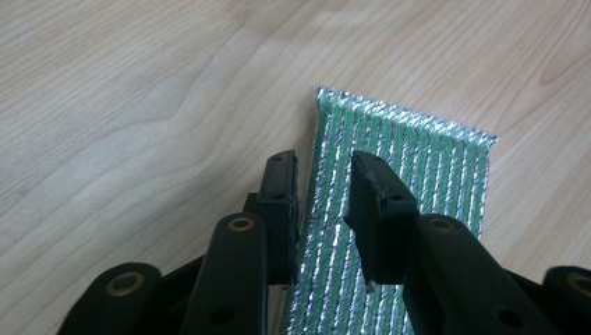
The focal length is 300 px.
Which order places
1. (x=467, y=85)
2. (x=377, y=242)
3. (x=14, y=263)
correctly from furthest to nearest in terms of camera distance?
(x=467, y=85) → (x=14, y=263) → (x=377, y=242)

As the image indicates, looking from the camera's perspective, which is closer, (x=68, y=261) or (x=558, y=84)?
(x=68, y=261)

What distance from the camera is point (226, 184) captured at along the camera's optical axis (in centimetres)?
13.8

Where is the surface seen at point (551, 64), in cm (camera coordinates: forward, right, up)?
(17.8, 15.1, 6.1)

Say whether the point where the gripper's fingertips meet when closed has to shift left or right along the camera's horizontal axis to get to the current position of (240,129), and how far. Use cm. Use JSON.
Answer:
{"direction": "left", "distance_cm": 3.6}

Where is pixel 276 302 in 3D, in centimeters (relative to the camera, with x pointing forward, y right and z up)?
(13.1, -0.8, -5.8)

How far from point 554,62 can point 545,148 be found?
54 millimetres

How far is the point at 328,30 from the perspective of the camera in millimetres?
157

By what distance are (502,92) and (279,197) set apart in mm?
159

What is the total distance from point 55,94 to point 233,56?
8.0cm

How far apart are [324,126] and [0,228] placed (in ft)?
0.461

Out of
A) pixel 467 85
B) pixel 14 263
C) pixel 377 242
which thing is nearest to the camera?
pixel 377 242

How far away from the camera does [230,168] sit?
13.9cm

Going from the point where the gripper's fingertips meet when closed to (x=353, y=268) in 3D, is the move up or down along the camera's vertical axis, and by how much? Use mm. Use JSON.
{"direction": "down", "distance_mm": 36}

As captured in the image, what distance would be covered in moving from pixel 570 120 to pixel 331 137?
0.149 m

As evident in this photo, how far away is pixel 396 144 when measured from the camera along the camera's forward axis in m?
0.147

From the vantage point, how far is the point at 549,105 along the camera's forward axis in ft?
0.569

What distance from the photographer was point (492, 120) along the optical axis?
0.166 metres

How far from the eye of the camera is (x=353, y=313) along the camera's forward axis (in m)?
0.128

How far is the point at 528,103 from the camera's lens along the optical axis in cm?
17.1

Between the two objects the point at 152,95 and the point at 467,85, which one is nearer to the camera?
the point at 152,95

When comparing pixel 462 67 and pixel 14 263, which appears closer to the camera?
pixel 14 263

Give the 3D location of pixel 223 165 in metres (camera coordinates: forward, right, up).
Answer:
(0.139, -0.033, 0.001)

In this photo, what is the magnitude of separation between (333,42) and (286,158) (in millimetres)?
88

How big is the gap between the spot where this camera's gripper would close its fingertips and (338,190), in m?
0.025

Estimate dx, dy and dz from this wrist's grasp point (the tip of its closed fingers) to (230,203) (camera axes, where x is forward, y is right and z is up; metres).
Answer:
(0.024, -0.039, -0.009)

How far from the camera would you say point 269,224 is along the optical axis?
7.6 centimetres
